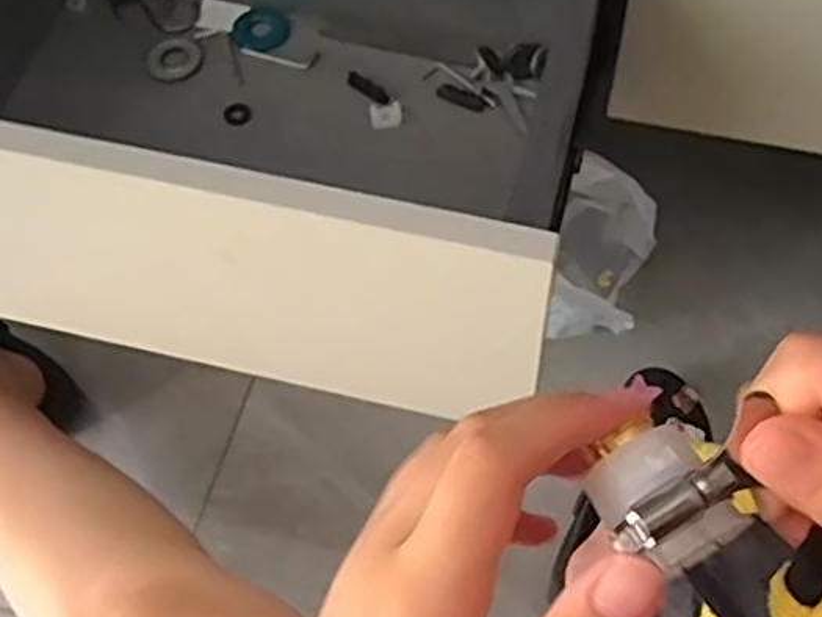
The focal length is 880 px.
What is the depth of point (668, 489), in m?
0.196
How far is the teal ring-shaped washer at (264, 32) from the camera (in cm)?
71.1
